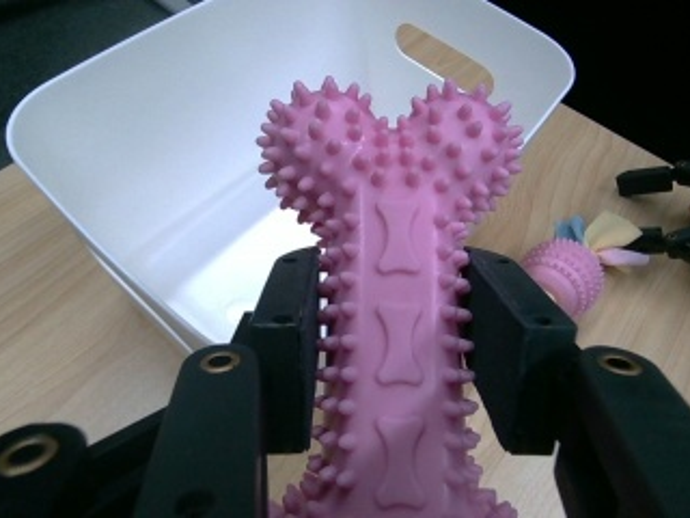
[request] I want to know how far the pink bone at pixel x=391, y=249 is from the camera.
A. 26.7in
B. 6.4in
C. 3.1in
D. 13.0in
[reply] C
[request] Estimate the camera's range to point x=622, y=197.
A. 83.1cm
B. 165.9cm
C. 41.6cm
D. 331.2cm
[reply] C
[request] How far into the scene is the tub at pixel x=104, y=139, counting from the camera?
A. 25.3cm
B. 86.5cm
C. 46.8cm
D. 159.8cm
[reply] A
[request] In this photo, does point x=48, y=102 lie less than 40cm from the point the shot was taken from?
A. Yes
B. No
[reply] A
